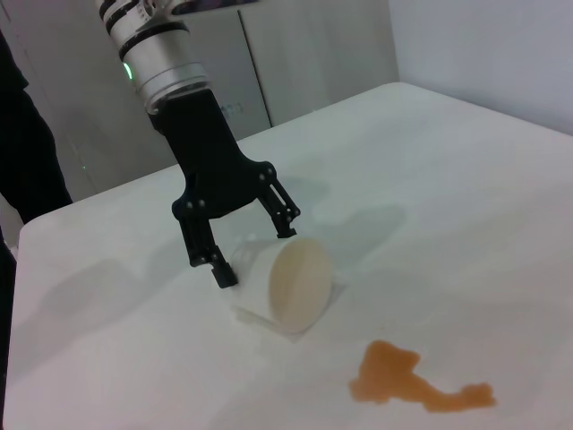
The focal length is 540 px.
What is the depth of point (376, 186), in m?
0.599
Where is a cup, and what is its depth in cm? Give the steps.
Position in the image: (293, 290)
Endpoints: (279, 329), (282, 239)
Span in pixels = sqrt((282 - 279)^2 + (329 - 239)^2) = 90 px
Real span: about 7.3 cm
Distance from the camera = focal length * real span / span in pixels = 540 * 7.3 / 90 = 43.8 cm
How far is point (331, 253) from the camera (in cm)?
51.0
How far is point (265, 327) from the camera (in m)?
0.441
